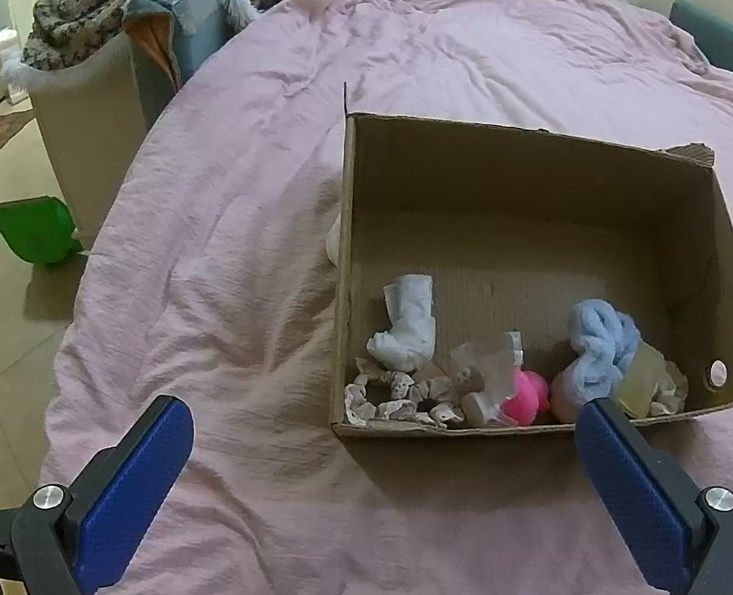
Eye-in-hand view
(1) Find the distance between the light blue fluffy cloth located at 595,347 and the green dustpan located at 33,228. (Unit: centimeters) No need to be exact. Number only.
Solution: 118
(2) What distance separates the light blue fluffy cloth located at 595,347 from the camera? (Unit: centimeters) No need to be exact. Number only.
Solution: 26
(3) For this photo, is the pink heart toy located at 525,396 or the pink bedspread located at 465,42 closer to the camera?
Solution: pink heart toy
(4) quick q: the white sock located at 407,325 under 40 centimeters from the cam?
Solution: Yes.
